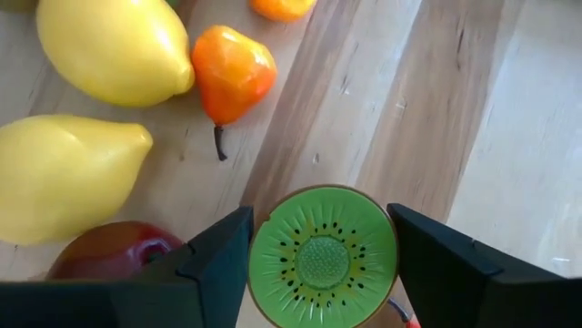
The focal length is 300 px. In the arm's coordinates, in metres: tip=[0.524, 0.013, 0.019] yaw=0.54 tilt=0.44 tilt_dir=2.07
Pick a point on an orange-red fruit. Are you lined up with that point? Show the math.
Orange-red fruit: at (232, 74)
Spot straight below the gripper: (325, 213)
Offset right in the image ≈ -0.034 m
Offset up in the image ≈ 0.048 m
Image right, in the arm's axes = (cos(yaw), sin(yaw)) = (cos(0.54), sin(0.54)) = (0.858, 0.514)
Image up, in the arm's axes = (-sin(yaw), cos(yaw)) = (-0.514, 0.858)
Move = offset right × image right + offset up × image up = -0.034 × (0.858, 0.514) + 0.048 × (-0.514, 0.858) = (-0.054, 0.024) m
New position = tip + move = (0.524, 0.013) + (-0.054, 0.024) = (0.470, 0.037) m
Distance to move = √((-0.054)² + 0.024²) = 0.059 m
Lined up (within 0.02 m)? 0.059 ≥ 0.02, so no
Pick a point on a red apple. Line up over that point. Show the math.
Red apple: at (109, 251)
Spot straight below the gripper: (325, 213)
Offset right in the image ≈ -0.068 m
Offset up in the image ≈ -0.010 m
Image right, in the arm's axes = (cos(yaw), sin(yaw)) = (cos(0.54), sin(0.54)) = (0.858, 0.514)
Image up, in the arm's axes = (-sin(yaw), cos(yaw)) = (-0.514, 0.858)
Move = offset right × image right + offset up × image up = -0.068 × (0.858, 0.514) + (-0.010) × (-0.514, 0.858) = (-0.053, -0.044) m
New position = tip + move = (0.524, 0.013) + (-0.053, -0.044) = (0.471, -0.031) m
Distance to move = √((-0.053)² + (-0.044)²) = 0.069 m
Lined up to begin with (within 0.02 m)? 0.069 ≥ 0.02, so no
